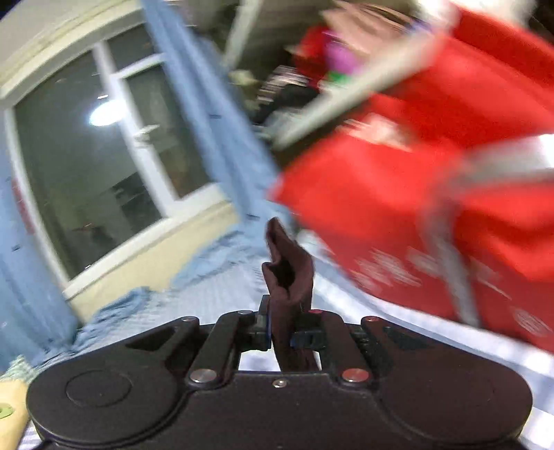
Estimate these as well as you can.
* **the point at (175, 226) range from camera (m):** 1.26
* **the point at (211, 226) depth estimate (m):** 1.30
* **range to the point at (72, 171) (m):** 1.14
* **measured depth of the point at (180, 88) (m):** 1.01
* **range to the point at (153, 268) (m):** 1.23
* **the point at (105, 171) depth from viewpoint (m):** 1.21
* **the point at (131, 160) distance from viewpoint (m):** 1.26
